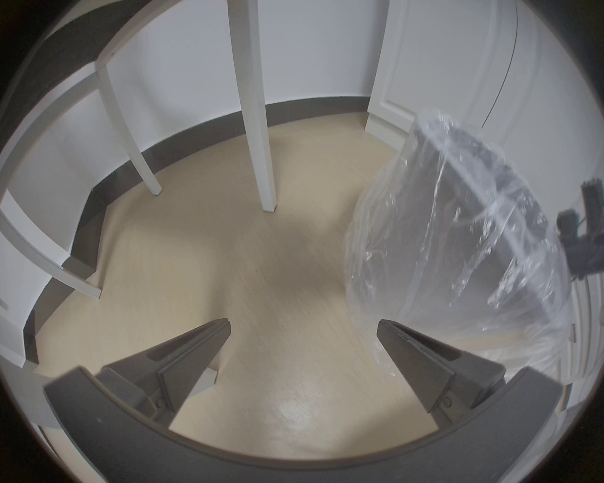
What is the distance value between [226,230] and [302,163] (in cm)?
28.3

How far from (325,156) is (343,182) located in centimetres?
13.0

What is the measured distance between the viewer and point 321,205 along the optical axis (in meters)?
0.360

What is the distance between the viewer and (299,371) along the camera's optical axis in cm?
19.9

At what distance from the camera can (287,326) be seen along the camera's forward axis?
9.18 inches

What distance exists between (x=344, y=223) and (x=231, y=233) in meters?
0.236

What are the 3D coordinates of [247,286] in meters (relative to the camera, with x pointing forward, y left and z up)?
(0.263, 0.094, -0.077)

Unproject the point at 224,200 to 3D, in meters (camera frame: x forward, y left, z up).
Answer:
(0.359, 0.186, 0.097)

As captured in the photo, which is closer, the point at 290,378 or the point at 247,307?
the point at 290,378

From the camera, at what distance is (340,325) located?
236mm

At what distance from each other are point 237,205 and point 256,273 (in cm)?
17.4

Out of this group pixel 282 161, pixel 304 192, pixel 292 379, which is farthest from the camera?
pixel 282 161

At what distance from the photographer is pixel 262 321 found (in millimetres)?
235

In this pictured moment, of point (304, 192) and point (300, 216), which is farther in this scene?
point (304, 192)

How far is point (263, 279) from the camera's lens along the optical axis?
270 millimetres

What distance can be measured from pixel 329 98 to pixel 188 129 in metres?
0.607

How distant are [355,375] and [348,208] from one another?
0.324 meters

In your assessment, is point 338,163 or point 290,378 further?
point 338,163

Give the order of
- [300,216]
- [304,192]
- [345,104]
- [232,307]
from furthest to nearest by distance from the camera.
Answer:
[345,104], [304,192], [300,216], [232,307]

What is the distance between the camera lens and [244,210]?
1.135 feet

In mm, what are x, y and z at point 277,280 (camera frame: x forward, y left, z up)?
(271, 43, -66)

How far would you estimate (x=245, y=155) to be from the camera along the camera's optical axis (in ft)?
1.512

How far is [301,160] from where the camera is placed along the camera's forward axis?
448mm
